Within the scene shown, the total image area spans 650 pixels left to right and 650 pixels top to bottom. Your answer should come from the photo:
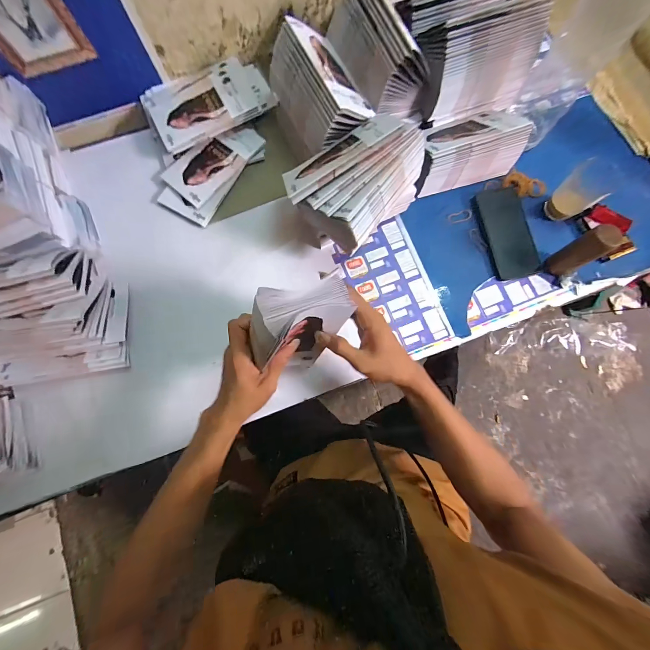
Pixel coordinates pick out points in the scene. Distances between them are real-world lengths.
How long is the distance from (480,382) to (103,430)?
4.223 ft

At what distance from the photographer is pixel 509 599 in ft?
0.734

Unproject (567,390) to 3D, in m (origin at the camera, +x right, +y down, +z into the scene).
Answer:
(0.994, 0.268, 1.238)

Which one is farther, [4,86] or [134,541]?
[4,86]

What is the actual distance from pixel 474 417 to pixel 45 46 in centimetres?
156.2

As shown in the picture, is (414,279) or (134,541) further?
(414,279)

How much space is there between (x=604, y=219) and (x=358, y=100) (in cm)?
46.1

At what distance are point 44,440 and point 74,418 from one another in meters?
0.046

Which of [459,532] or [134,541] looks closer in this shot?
[134,541]

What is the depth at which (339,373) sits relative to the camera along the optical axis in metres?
0.489

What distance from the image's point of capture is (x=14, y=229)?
40.6 cm

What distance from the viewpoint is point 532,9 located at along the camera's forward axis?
42.8 cm

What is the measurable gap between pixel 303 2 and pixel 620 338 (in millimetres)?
1601

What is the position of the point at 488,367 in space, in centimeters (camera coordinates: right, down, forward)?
(69.0, 18.0, 127.6)

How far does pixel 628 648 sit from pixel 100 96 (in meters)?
1.005

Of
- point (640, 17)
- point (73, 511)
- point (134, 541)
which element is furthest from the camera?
point (73, 511)

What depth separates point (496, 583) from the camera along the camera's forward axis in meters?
0.244

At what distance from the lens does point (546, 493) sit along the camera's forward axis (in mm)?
1201

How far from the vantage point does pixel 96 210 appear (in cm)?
55.1

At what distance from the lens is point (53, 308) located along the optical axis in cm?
41.8

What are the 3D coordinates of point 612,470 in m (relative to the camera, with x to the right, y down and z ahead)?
(1.192, 0.604, 1.253)

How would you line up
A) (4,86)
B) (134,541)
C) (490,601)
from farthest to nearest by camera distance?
1. (4,86)
2. (134,541)
3. (490,601)

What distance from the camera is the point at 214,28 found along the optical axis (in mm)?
538
